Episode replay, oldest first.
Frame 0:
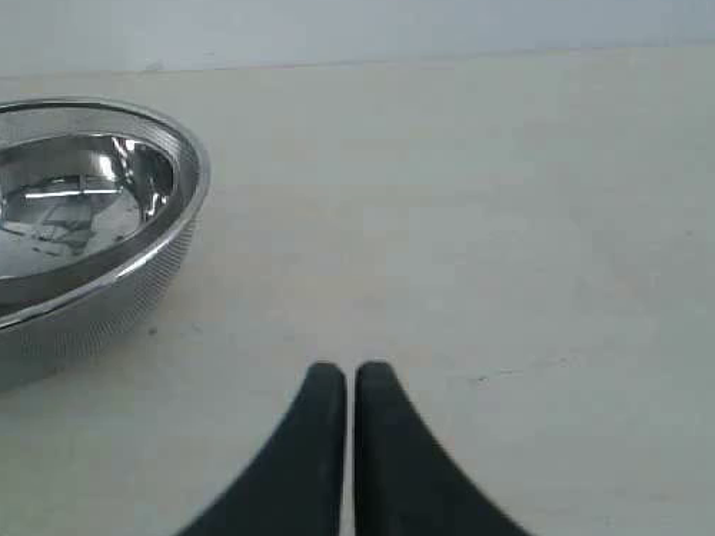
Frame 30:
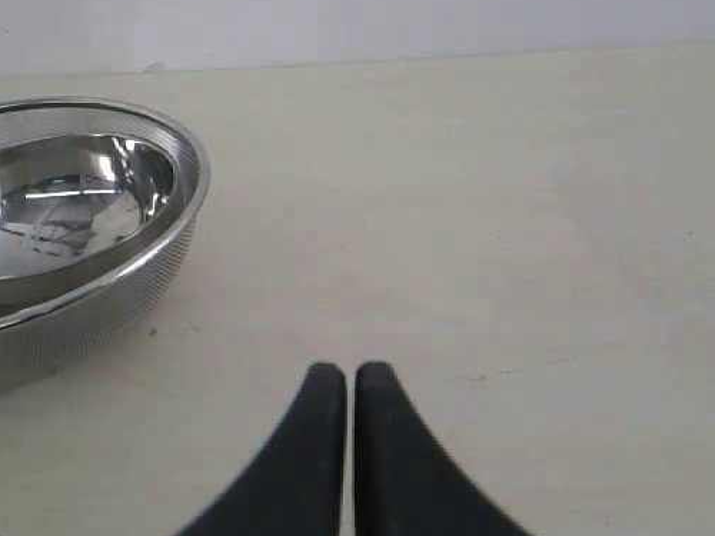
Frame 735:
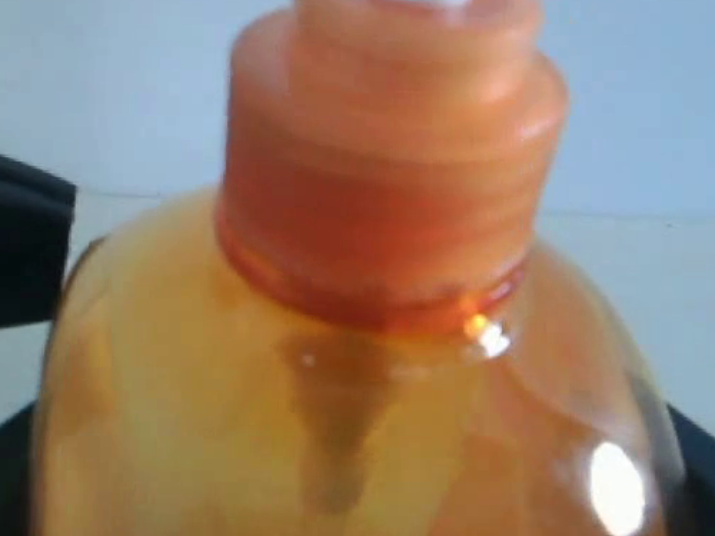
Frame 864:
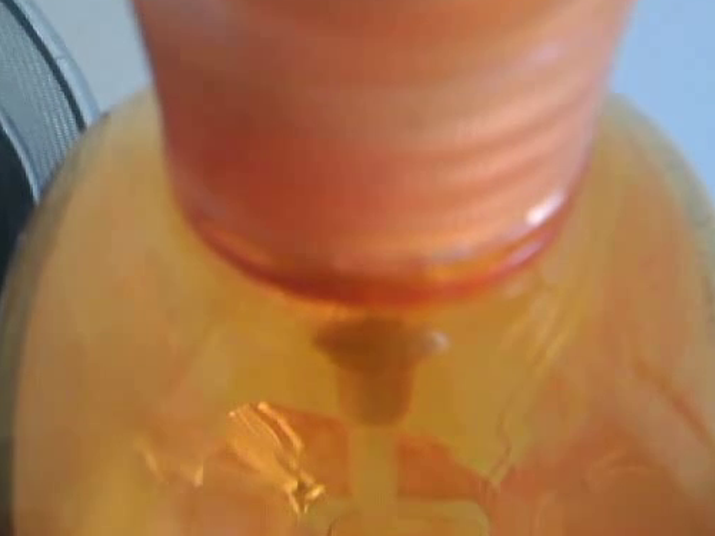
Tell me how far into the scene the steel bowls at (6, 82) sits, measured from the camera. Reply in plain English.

The depth at the steel bowls at (6, 82) is 18.0 cm.

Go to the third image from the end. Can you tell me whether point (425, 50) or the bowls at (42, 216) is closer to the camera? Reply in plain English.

Of point (425, 50) and the bowls at (42, 216), the camera is closer to the bowls at (42, 216).

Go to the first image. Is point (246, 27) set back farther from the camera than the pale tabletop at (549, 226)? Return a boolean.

true

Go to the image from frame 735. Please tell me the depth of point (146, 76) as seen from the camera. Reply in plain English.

Point (146, 76) is at a depth of 40.5 cm.

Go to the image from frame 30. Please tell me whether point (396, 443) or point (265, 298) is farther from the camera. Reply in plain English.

Measured from the camera, the farther of point (396, 443) and point (265, 298) is point (265, 298).

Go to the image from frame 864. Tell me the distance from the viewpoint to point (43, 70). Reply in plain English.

The range from the camera to point (43, 70) is 18.5 cm.

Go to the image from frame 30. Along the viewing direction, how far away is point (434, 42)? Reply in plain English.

Point (434, 42) is at a depth of 64.8 cm.

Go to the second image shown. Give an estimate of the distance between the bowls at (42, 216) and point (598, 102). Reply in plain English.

The distance of the bowls at (42, 216) from point (598, 102) is about 42.3 cm.

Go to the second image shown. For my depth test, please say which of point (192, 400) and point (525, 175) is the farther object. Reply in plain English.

Looking at point (192, 400) and point (525, 175), the one further back is point (525, 175).

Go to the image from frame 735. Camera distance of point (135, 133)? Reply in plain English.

Point (135, 133) appears at a camera distance of 42.9 cm.

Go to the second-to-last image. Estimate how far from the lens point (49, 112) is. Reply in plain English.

Point (49, 112) appears at a camera distance of 41.3 cm.

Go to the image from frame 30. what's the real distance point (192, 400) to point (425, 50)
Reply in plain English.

Point (192, 400) and point (425, 50) sit about 43.1 cm from each other.

